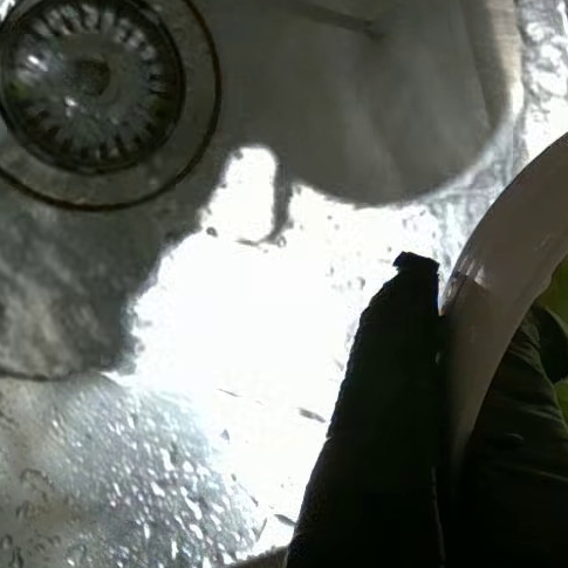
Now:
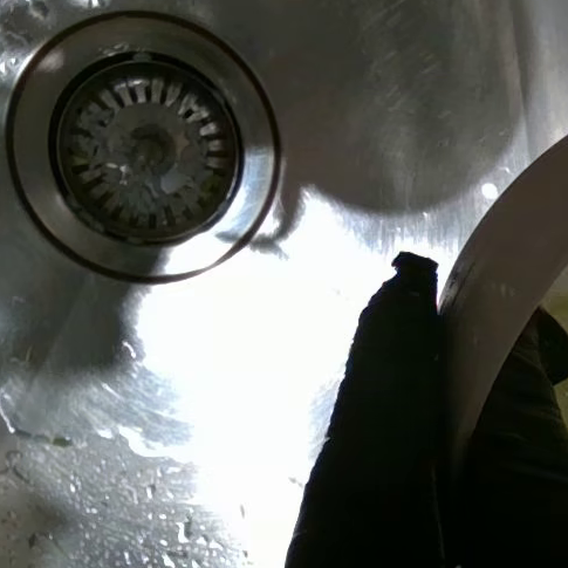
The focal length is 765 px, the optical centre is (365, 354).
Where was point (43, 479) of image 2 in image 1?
[26, 417]
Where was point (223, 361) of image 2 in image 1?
[188, 285]
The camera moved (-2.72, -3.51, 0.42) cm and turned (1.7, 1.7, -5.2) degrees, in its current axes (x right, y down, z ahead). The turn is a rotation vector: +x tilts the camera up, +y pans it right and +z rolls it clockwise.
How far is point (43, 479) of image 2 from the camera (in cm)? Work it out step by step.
In image 1: (26, 417)
Lens distortion: small
With the camera's turn undone = (26, 417) rotated by (-1.7, -1.7, 5.2) degrees = (-8, 408)
Shift in y = 408 − 479 = -71 px
Pixels from centre = 408 − 354 = 54 px
Depth = (focal length × move down − pixels from centre × move ahead) ÷ shift = (765 × (-3.51) − 54 × 0.42) ÷ (-71) = (-2685.15 − 22.68) ÷ (-71) = -2707.83 ÷ (-71) = 38.1 cm
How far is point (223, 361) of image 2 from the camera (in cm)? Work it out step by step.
In image 1: (188, 285)
Lens distortion: small
With the camera's turn undone = (188, 285) rotated by (-1.7, -1.7, 5.2) degrees = (170, 291)
Shift in y = 291 − 361 = -70 px
Pixels from centre = 291 − 354 = -63 px
Depth = (focal length × move down − pixels from centre × move ahead) ÷ shift = (765 × (-3.51) − (-63) × 0.42) ÷ (-70) = (-2685.15 − (-26.46)) ÷ (-70) = -2658.69 ÷ (-70) = 38.0 cm
